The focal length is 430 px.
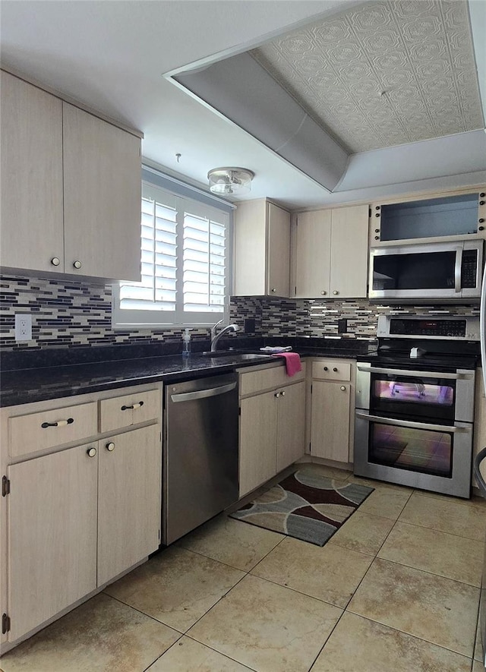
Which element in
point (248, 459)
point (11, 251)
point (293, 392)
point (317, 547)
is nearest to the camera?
point (11, 251)

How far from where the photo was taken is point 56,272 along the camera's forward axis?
190cm

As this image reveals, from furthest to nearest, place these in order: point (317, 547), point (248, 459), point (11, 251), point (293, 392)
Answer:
point (293, 392)
point (248, 459)
point (317, 547)
point (11, 251)

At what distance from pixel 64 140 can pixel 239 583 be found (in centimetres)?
210

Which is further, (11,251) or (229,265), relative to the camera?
(229,265)

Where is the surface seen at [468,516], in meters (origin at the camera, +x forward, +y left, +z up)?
(2.59, -1.35, -1.08)

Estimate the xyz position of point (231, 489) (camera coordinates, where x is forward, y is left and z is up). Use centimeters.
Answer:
(252, 6, -89)

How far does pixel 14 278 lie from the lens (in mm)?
2055

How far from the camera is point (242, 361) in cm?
269

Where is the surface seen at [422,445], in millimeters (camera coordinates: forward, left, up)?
(2969, -1232, -750)

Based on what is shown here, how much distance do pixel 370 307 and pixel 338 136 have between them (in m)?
1.56

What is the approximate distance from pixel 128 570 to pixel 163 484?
1.30 feet

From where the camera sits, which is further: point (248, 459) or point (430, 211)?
point (430, 211)

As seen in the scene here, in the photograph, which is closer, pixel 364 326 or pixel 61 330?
pixel 61 330

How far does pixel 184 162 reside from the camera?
2.69 m

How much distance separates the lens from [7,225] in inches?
66.4

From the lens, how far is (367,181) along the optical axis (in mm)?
3002

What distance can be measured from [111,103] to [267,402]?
1.91 m

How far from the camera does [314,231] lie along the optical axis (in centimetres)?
370

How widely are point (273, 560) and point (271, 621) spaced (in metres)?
0.43

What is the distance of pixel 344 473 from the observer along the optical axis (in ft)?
10.8

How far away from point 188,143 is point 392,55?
110cm

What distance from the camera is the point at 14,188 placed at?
170cm
